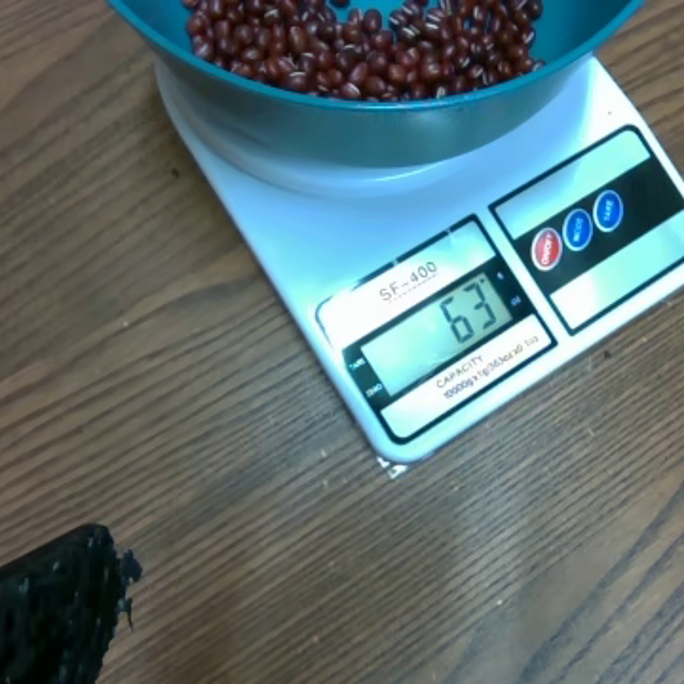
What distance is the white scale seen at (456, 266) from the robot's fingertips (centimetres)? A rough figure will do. 14 cm.
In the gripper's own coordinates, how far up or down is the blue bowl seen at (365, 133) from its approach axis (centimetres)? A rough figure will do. 5 cm up.
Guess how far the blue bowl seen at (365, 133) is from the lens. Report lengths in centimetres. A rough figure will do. 16 cm.
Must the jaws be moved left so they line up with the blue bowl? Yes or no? Yes.
